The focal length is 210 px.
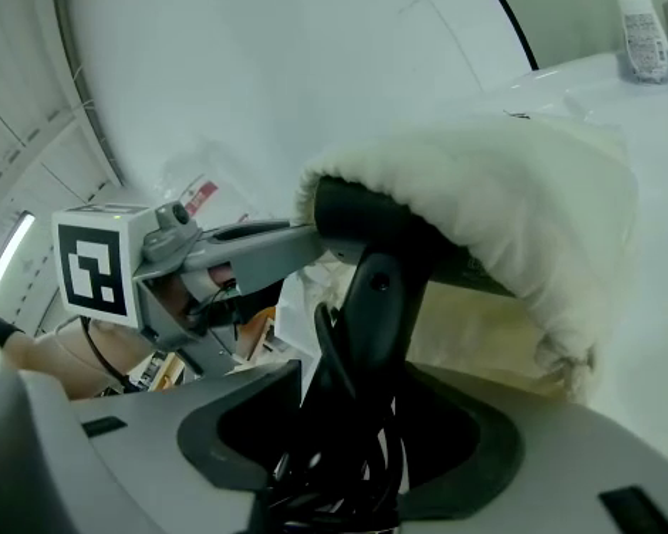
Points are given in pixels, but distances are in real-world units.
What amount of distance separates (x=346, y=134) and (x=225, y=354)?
0.520 meters

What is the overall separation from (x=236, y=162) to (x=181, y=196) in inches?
11.99

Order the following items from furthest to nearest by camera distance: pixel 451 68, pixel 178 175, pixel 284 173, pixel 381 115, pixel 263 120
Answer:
pixel 178 175
pixel 284 173
pixel 263 120
pixel 381 115
pixel 451 68

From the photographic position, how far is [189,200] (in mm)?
844

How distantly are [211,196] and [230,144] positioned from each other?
0.968 ft

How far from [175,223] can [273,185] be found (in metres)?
0.739

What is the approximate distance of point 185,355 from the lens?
0.495ft

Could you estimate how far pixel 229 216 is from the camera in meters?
0.974

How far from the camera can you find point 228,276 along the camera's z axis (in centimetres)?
13.0

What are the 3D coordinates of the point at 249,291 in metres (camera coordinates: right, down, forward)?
(-0.054, 0.016, 0.134)

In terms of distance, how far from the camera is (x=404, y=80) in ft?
1.006

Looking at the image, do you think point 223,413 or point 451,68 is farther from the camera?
point 451,68

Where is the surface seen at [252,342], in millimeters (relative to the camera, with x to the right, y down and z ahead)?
(-511, 476, 1275)

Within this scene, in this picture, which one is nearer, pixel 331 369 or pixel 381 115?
pixel 331 369

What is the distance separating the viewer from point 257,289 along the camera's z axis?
13.7cm

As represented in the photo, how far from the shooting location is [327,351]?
0.290 ft

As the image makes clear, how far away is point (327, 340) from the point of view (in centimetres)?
9.1

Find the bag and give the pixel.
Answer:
[499, 205]
